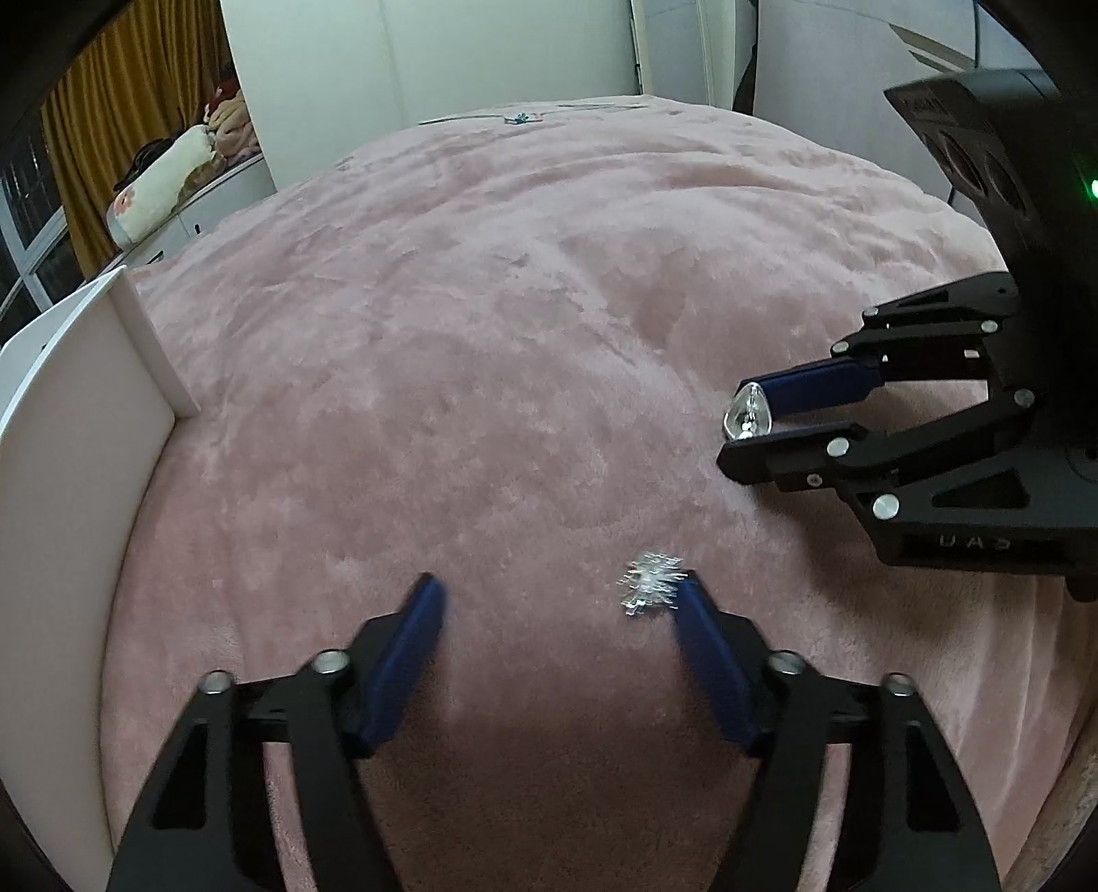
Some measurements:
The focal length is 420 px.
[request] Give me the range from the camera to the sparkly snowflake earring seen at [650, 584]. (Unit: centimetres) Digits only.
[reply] 11.5
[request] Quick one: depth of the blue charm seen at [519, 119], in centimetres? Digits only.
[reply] 36.5
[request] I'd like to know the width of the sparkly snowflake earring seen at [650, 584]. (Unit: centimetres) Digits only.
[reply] 1.8
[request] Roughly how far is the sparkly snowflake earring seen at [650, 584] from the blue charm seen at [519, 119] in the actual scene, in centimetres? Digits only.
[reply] 51.8
